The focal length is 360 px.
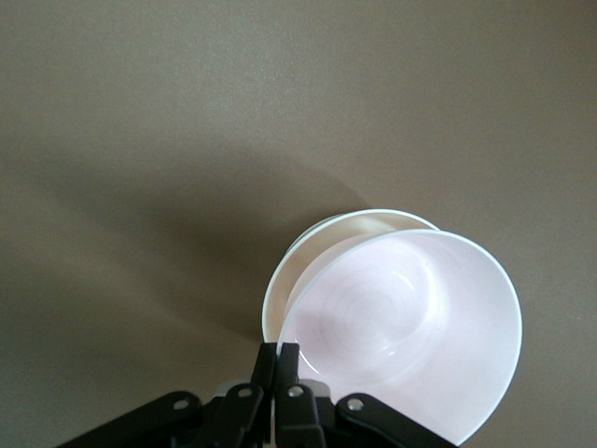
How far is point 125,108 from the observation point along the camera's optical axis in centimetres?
19.2

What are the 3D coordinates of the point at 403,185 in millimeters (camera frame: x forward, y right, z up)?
(226, 64, 27)

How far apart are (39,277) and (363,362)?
0.639 ft

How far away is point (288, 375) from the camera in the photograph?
131mm

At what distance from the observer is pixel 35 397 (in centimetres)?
22.1

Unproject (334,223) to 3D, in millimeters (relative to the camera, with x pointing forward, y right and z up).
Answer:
(220, 20, 3)

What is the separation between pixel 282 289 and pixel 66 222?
128 mm

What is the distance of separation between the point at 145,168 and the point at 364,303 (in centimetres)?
14.7

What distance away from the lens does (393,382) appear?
0.689 ft

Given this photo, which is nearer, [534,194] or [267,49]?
[267,49]

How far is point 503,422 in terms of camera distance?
0.936 feet

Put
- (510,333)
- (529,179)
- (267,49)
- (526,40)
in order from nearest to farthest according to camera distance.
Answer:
1. (510,333)
2. (267,49)
3. (526,40)
4. (529,179)

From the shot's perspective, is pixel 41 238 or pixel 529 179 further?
pixel 529 179

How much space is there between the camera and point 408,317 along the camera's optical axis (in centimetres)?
21.6

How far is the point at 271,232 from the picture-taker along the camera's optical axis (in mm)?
220

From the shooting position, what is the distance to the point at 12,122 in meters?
0.185

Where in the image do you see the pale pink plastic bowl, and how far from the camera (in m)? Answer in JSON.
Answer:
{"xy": [400, 327], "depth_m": 0.217}

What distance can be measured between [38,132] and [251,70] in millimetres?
117

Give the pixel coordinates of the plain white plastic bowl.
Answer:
[321, 244]
